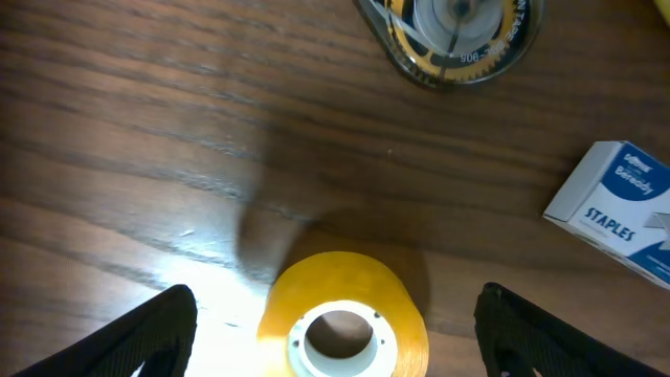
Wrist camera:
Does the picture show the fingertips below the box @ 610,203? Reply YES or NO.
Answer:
YES
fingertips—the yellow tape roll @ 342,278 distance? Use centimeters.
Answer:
1.3 centimeters
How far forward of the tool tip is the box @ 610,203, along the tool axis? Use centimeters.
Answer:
2.3 centimeters
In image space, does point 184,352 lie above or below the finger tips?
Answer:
Below
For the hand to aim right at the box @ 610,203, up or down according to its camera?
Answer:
Up
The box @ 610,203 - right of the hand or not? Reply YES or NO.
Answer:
YES
